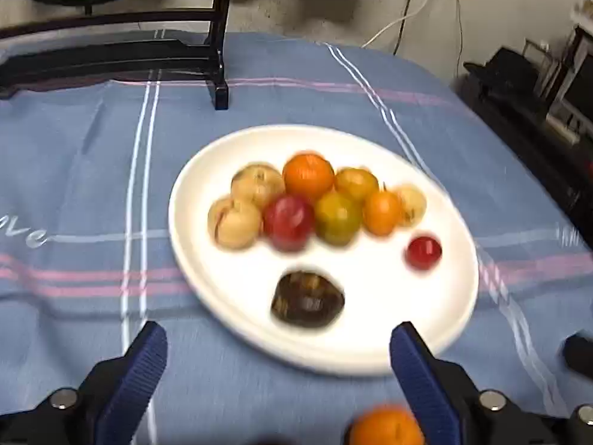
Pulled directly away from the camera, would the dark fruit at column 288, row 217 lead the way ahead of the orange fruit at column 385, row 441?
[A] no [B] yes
[B]
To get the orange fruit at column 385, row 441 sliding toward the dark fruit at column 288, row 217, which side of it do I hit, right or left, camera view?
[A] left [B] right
[B]
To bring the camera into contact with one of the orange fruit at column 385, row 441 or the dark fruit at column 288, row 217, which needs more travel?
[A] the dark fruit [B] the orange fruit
[A]
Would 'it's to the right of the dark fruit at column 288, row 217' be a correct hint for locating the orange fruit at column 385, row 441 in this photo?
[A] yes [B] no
[A]
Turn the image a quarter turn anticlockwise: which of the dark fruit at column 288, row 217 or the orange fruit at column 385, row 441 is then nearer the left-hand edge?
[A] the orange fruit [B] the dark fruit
[B]
